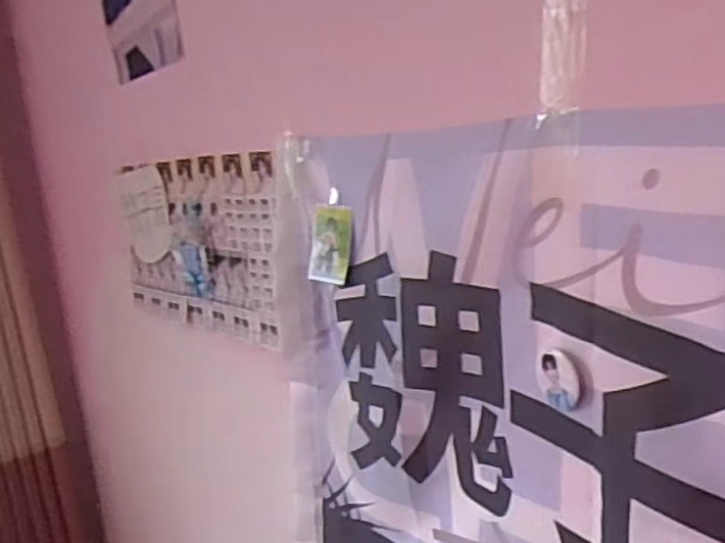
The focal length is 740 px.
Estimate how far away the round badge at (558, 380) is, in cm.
65.5
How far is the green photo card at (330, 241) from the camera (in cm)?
88.3
